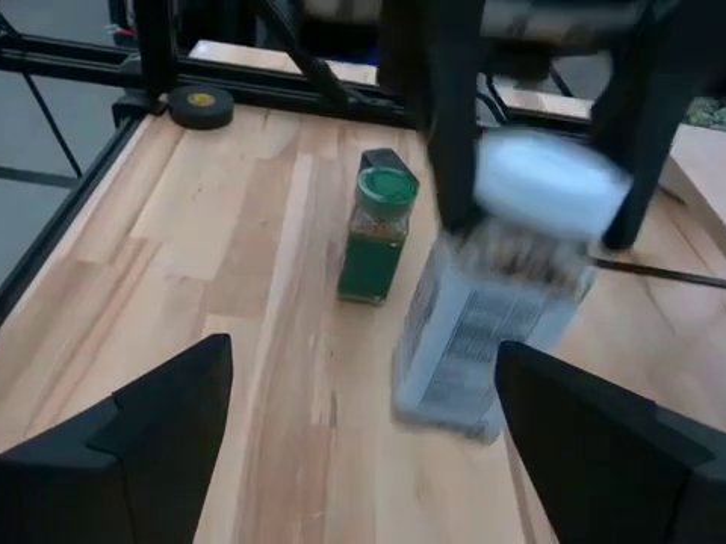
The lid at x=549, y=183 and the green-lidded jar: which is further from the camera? the green-lidded jar
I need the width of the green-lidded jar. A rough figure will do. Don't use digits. four centimetres
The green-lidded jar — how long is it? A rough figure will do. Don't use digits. thirteen centimetres
